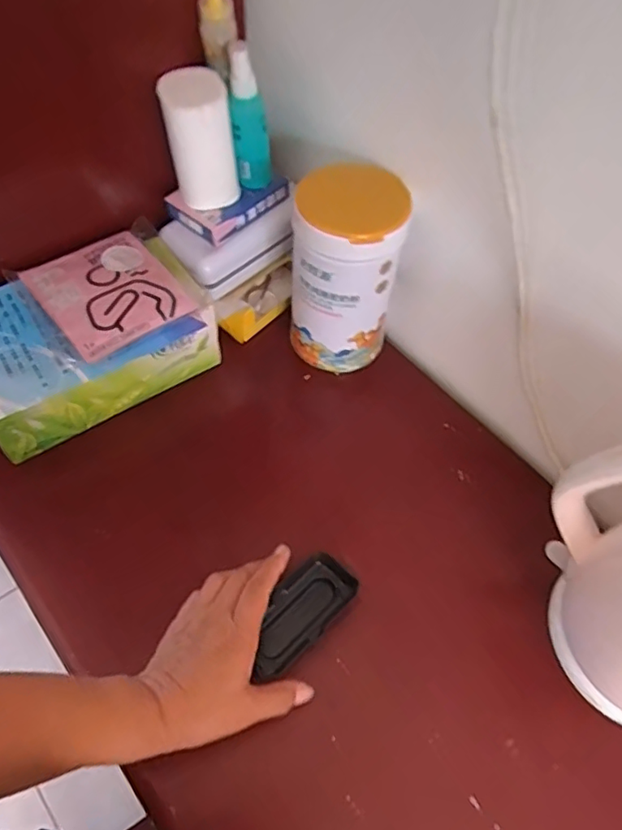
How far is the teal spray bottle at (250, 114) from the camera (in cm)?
56.2
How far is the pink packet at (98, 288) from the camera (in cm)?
55.5
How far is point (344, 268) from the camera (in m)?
0.541
